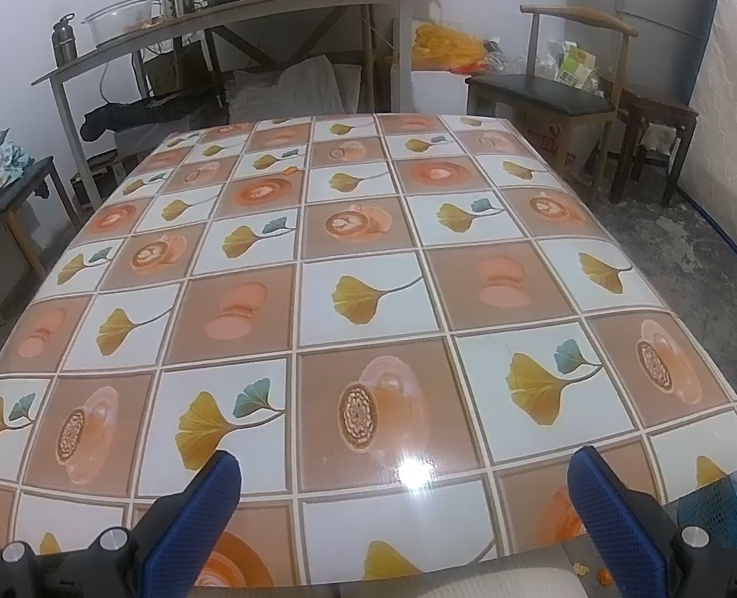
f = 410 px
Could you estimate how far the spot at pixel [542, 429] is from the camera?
I'd say 20.4 cm.

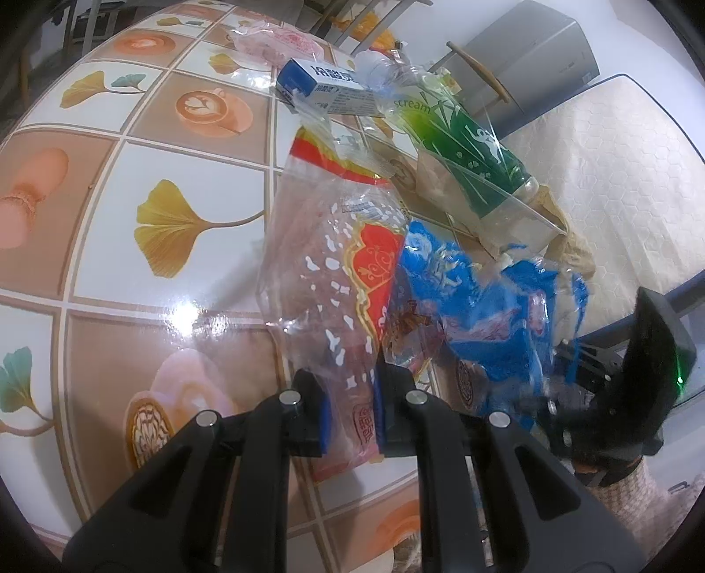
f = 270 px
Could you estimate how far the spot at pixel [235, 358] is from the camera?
I'd say 9.9 cm.

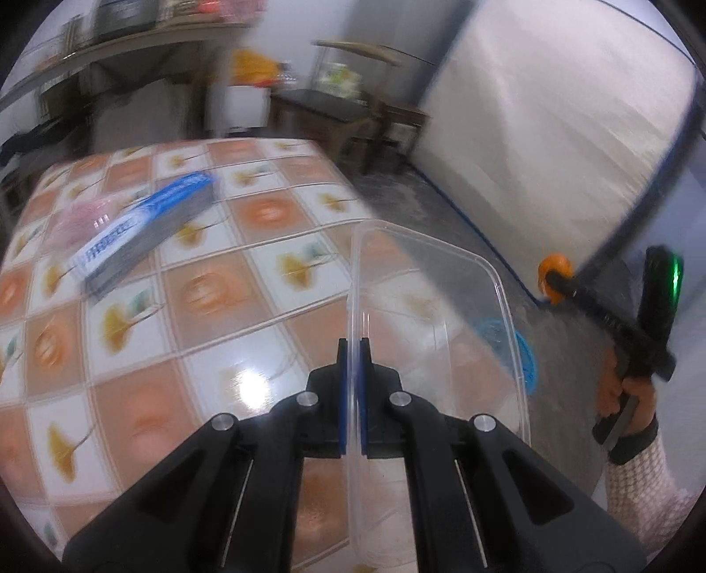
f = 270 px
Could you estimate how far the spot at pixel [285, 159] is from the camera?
I'd say 42.2 cm.

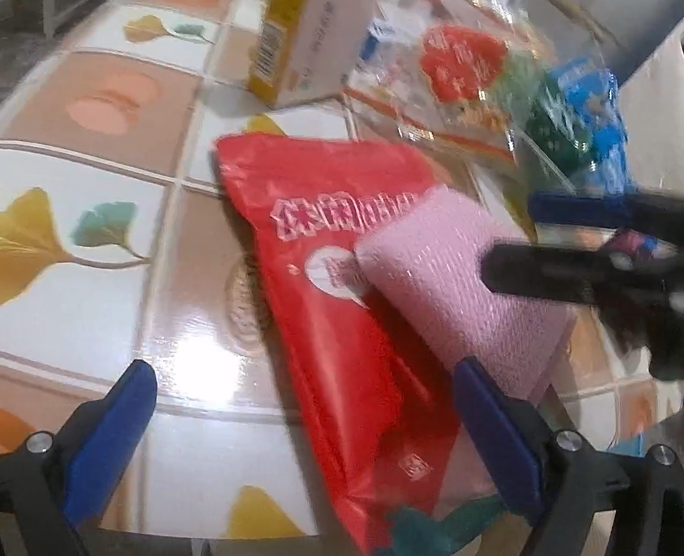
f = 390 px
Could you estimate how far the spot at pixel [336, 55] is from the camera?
I'd say 21.8 cm.

